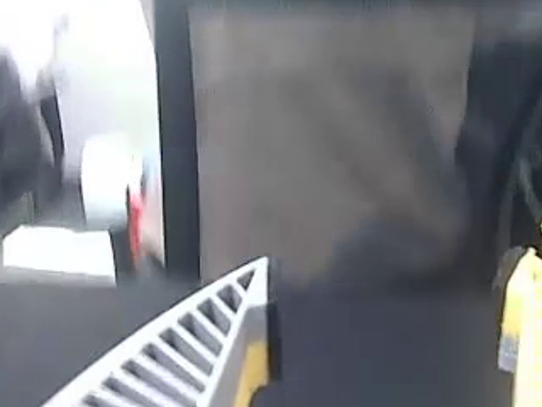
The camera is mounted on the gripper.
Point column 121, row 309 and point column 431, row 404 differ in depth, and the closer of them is point column 431, row 404.
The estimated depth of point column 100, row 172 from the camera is 118 cm.
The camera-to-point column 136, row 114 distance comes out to 180 cm.
